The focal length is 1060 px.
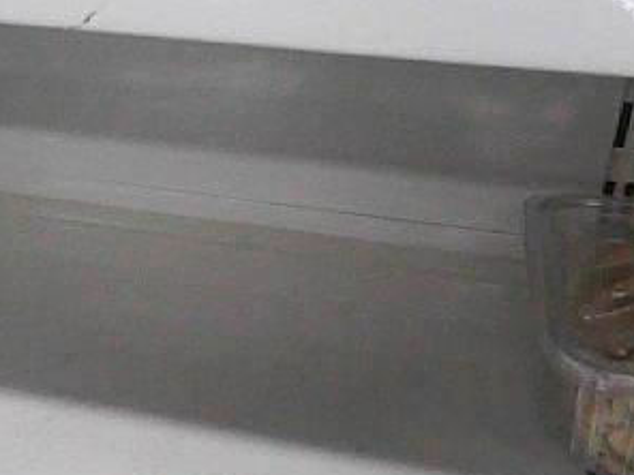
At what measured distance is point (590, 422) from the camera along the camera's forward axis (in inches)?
19.02

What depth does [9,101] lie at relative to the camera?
0.717 meters

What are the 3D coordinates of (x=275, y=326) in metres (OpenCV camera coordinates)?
(-0.024, 0.052, 0.618)

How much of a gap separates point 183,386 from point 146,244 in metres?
0.148

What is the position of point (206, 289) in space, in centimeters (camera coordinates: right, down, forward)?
(-6.7, 3.2, 64.8)

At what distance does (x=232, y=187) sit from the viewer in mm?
707

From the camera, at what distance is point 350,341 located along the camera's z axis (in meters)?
0.606

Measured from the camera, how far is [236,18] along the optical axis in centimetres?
25.9

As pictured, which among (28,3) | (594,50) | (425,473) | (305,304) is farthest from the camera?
(305,304)

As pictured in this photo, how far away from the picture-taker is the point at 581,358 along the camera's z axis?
462mm

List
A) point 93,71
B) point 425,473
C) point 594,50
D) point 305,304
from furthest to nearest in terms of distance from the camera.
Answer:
point 93,71
point 305,304
point 425,473
point 594,50

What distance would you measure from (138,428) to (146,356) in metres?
0.061

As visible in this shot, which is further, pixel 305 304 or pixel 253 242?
pixel 253 242

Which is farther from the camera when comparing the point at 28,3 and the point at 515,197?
the point at 515,197

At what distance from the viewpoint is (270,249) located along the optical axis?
687 mm

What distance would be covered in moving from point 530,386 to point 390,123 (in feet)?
0.602

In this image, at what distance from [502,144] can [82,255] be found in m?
0.270

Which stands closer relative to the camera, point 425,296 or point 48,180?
point 425,296

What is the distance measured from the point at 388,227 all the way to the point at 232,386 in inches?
6.94

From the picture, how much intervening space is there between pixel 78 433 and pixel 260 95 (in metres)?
0.251

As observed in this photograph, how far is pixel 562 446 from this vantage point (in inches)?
21.17

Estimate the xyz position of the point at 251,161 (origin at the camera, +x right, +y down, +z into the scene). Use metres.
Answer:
(-0.042, -0.050, 0.695)

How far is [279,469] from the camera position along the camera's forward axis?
1.691ft
